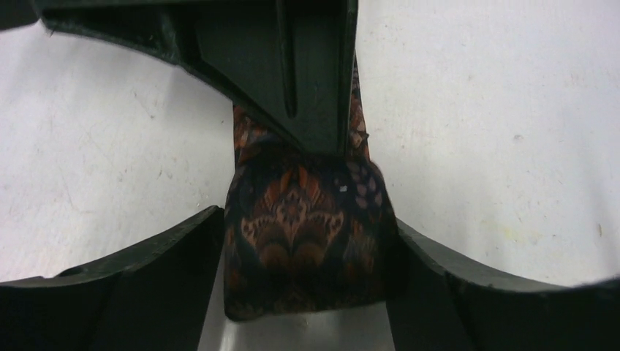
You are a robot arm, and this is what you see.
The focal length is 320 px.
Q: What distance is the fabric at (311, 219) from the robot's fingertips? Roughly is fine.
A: Distance is 5 centimeters.
